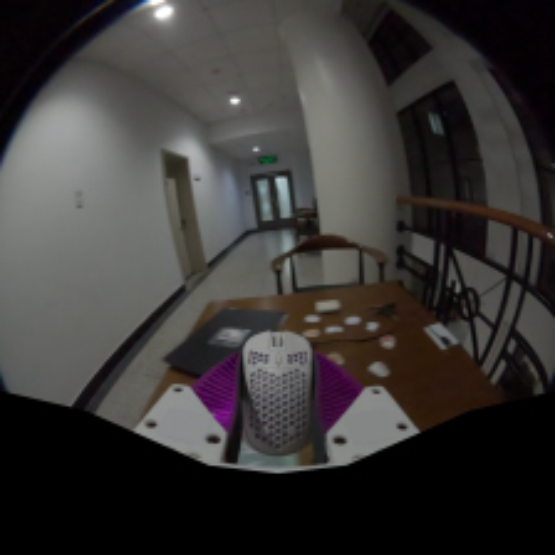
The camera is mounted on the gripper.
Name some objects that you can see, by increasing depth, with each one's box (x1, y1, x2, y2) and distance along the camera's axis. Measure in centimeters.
small white object: [327, 387, 419, 463], 6.5 cm
small white object: [134, 384, 228, 463], 6.5 cm
small white object: [367, 362, 391, 377], 37.2 cm
small white object: [424, 322, 458, 349], 43.1 cm
small white object: [327, 352, 344, 364], 43.8 cm
small white object: [379, 334, 396, 349], 44.5 cm
black folder: [166, 307, 285, 377], 59.5 cm
small white object: [315, 300, 342, 312], 62.7 cm
wooden chair: [273, 235, 389, 295], 141.8 cm
wooden chair: [295, 208, 320, 240], 470.4 cm

